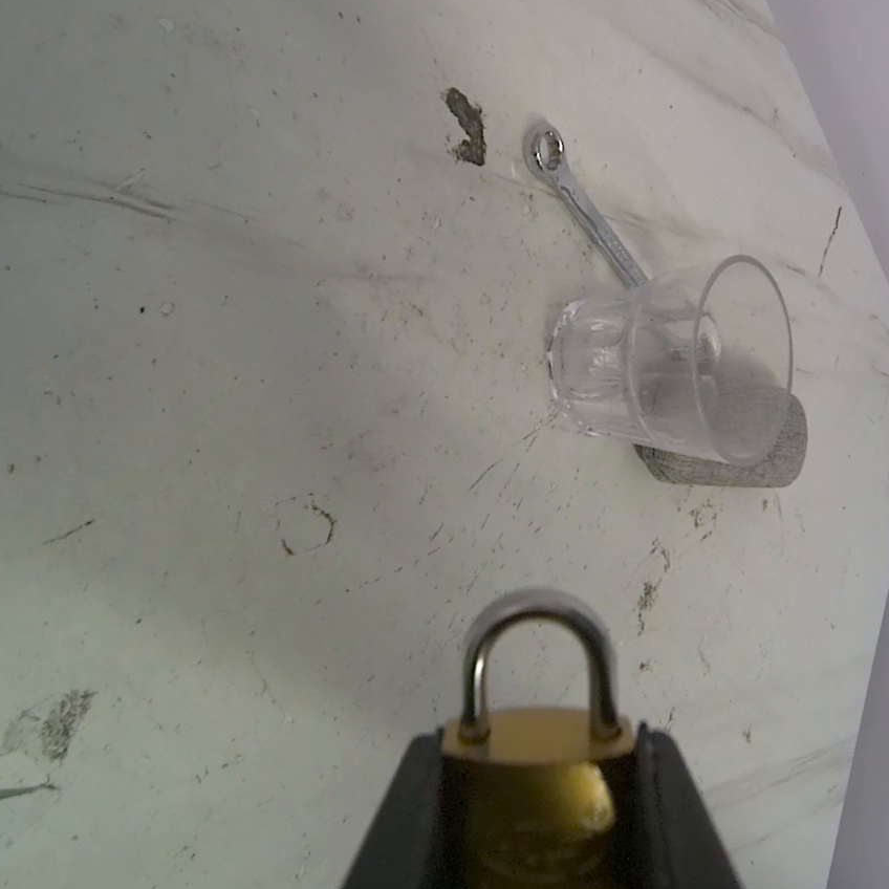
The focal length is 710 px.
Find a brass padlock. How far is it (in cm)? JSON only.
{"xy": [537, 765], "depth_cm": 8.2}
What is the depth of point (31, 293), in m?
0.199
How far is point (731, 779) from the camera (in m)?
0.465
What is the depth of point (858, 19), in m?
0.503
